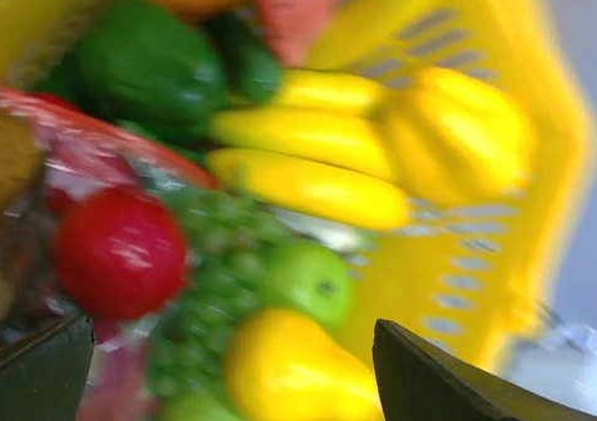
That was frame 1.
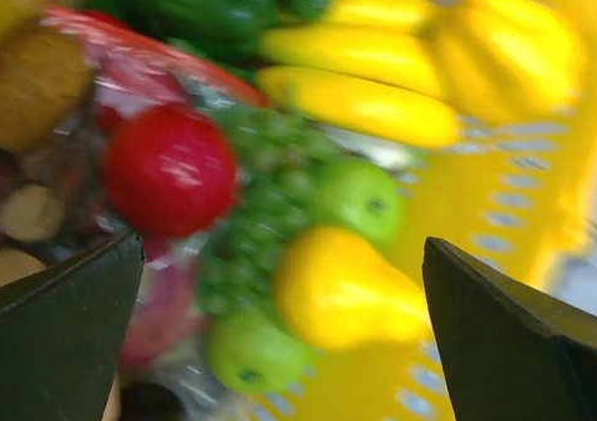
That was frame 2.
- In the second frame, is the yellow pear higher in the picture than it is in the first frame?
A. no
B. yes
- B. yes
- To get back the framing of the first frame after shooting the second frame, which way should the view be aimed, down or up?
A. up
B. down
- A. up
